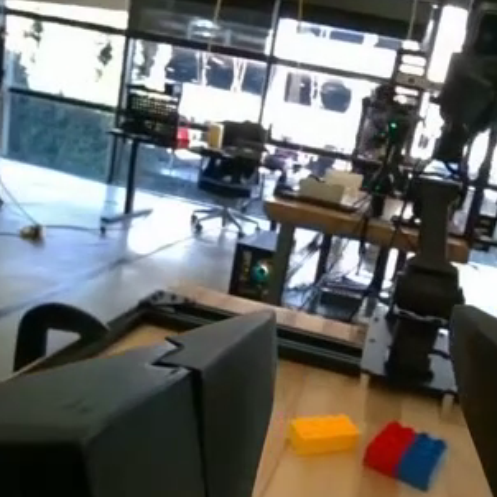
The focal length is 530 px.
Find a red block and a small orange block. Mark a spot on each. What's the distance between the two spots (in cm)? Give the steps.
Red block: at (384, 453), depth ≈ 50.4 cm
Small orange block: at (321, 433), depth ≈ 51.3 cm
Difference in the image plane ≈ 6.1 cm
Depth difference = 51.3 - 50.4 = 0.9 cm
Straight-line distance = sqrt(difference in the image plane^2 + depth difference^2) = sqrt(6.1^2 + 0.9^2) = 6.2 cm
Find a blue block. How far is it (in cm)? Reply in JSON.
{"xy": [417, 464], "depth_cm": 49.2}
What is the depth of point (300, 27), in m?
4.382
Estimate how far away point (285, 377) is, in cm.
65.0
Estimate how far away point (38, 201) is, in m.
4.255
